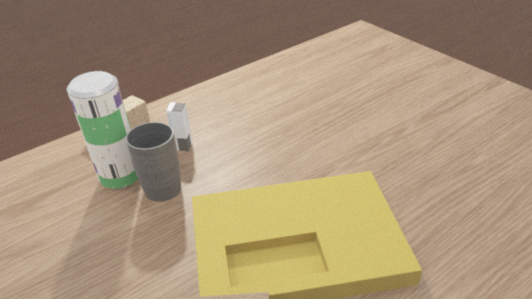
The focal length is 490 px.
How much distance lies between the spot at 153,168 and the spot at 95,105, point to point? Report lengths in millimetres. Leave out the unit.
89
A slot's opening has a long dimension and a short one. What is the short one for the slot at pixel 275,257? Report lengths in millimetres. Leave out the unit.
52
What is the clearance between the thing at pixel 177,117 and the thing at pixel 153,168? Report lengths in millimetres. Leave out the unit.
50
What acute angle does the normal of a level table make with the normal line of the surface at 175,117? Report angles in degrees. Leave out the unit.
90
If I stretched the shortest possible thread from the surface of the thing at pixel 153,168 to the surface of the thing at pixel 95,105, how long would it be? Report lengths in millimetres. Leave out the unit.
9
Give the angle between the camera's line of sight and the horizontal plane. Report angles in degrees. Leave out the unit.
37
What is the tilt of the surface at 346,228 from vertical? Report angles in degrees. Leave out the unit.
90
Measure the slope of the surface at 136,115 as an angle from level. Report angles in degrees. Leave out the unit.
90
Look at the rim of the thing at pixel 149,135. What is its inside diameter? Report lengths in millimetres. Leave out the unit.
49
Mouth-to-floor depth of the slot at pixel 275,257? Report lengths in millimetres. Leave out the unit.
14
